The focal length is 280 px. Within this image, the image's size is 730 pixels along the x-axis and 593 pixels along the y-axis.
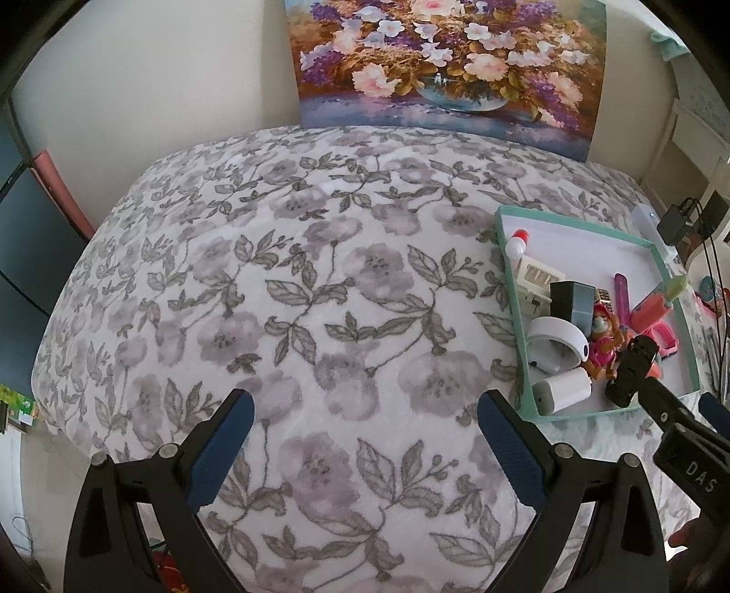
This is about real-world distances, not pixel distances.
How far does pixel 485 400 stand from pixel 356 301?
0.179m

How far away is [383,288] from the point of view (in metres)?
0.270

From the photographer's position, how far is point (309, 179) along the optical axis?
0.371 meters

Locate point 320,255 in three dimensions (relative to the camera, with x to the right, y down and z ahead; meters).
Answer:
(-0.048, -0.063, 0.297)

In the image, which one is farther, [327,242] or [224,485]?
[327,242]

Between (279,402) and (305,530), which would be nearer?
(305,530)

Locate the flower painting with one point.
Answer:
(449, 64)

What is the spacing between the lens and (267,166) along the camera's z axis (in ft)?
1.350

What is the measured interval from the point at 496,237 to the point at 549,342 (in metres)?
0.143

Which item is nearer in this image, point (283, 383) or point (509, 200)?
point (283, 383)

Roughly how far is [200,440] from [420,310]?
0.710 feet

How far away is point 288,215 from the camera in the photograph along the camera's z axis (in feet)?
1.104

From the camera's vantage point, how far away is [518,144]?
1.321ft

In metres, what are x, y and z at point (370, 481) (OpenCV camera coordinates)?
(0.005, 0.128, 0.187)

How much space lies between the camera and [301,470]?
194mm

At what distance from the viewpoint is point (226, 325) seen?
265mm

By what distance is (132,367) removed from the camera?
0.247 meters

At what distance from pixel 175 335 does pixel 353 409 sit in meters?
0.216
